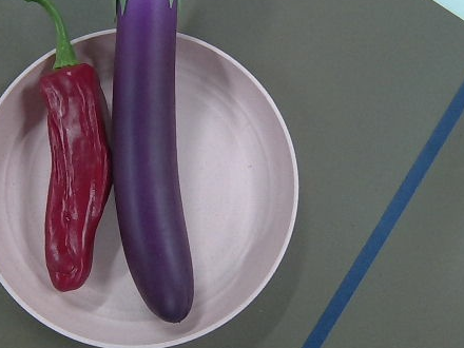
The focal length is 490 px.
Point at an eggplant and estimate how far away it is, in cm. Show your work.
Pixel: (146, 186)
Edge pixels: (112, 126), (175, 123)
Span in the image = √((175 - 112)² + (126 - 123)²) = 63 px
True span ≈ 3.7 cm
Distance from the camera = focal length × true span / span in the image = 490 × 3.7 / 63 = 28.8 cm
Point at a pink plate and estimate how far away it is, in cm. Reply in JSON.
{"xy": [237, 167], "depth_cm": 32.2}
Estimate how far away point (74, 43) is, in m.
0.305
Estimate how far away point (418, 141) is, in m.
0.334
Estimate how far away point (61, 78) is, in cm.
28.8
